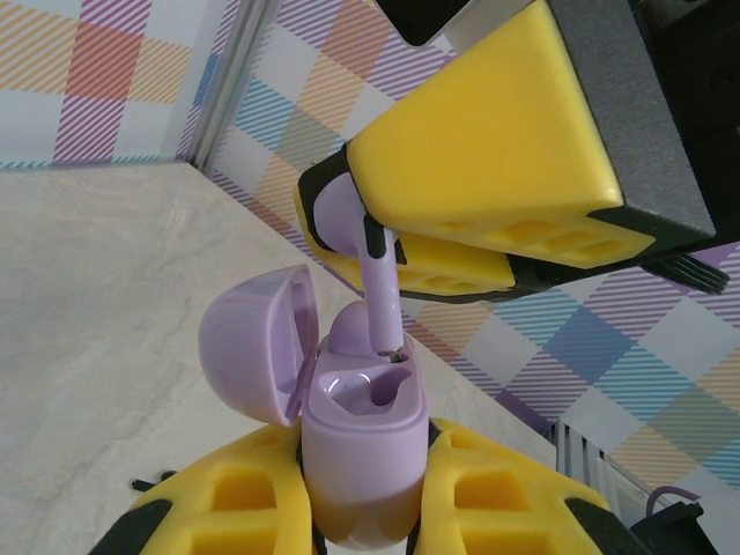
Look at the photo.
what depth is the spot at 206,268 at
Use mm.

543 mm

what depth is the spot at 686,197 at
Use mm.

80 mm

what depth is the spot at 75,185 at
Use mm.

542 mm

